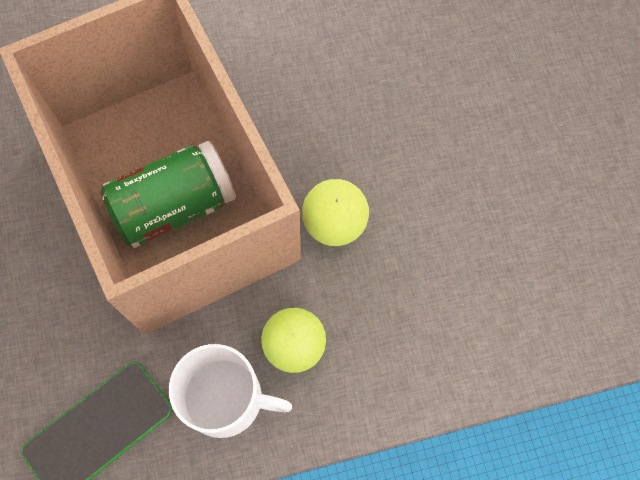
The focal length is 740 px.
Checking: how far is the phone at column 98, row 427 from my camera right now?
81.2 cm
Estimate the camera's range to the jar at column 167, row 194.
82.0 cm
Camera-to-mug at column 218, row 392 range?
83.0 cm
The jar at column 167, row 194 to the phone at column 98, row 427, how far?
26.6 cm
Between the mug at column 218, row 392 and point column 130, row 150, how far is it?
32.0 cm
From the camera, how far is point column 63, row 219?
89.4 cm
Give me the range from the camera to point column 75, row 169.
84.1 cm
